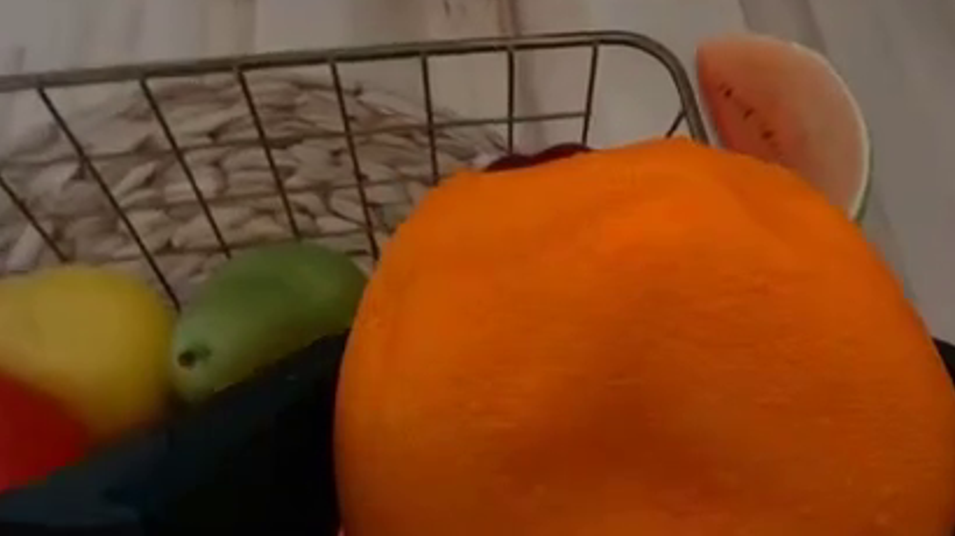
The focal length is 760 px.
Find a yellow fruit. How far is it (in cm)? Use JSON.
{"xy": [12, 339], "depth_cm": 23.1}
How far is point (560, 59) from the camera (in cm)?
42.1
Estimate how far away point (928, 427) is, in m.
0.079
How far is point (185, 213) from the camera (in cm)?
34.4
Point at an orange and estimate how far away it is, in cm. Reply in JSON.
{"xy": [637, 395], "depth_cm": 7.3}
